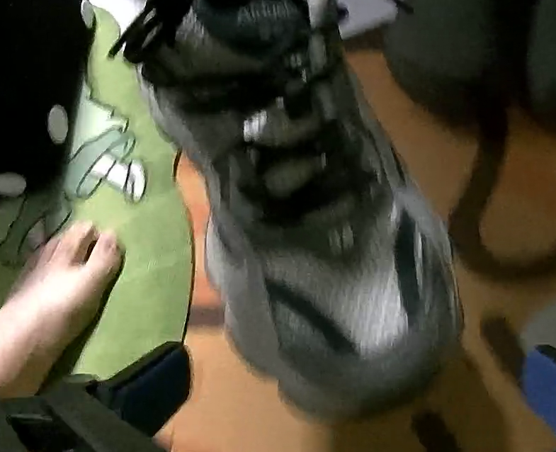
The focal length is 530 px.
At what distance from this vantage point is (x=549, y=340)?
1.120ft

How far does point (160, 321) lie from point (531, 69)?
14.23 inches

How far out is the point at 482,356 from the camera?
1.144 feet

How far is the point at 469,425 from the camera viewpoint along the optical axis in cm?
33.5

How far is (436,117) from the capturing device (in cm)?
41.4

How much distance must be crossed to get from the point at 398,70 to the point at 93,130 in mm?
286

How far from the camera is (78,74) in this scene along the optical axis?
50.2 cm

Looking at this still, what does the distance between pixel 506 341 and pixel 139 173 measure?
1.077 feet

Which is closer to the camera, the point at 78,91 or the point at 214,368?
the point at 214,368

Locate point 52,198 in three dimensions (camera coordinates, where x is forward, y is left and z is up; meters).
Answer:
(0.458, 0.211, 0.025)

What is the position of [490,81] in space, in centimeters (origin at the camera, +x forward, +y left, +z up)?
(37.7, -16.4, 11.5)

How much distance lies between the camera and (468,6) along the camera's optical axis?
1.219 ft

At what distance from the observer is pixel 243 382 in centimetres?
38.0

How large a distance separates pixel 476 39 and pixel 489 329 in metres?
0.222

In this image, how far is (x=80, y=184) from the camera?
1.505ft

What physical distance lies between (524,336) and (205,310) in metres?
0.242

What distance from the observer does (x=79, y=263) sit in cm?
41.0

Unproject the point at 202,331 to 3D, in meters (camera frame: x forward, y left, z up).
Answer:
(0.399, 0.059, -0.081)

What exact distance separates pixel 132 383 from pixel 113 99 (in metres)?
0.431

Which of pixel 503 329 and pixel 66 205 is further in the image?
pixel 66 205
